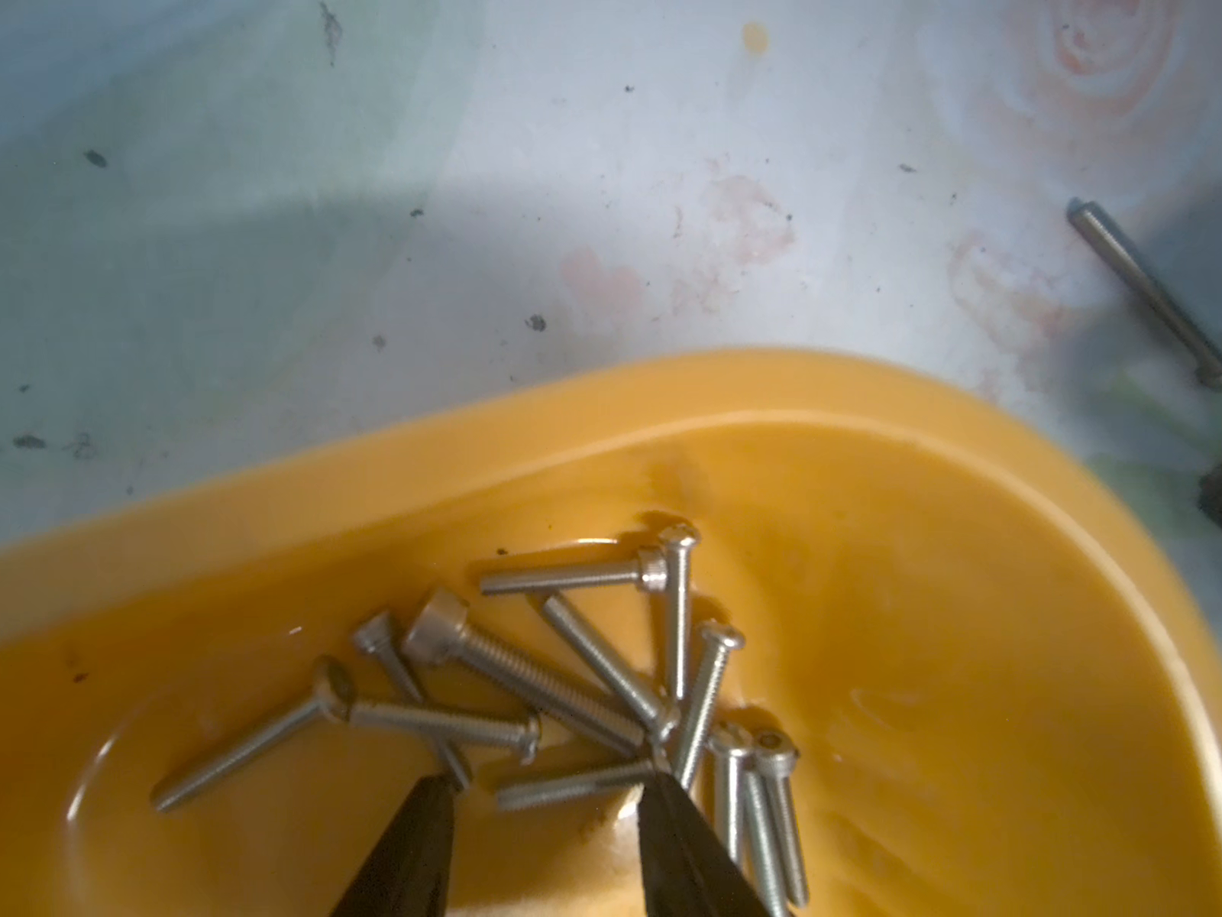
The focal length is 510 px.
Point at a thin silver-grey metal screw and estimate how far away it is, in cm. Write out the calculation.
Location: (441, 638)
Opposite edges: (418, 616), (597, 741)
Apparent size = sqrt((597 - 418)**2 + (741 - 616)**2) = 218 px
Actual size ~ 4.0 cm
Distance = focal length * actual size / apparent size = 510 * 4.0 / 218 = 9.4 cm
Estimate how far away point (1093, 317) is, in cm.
11.7
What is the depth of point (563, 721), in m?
0.097
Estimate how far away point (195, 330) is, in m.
0.090
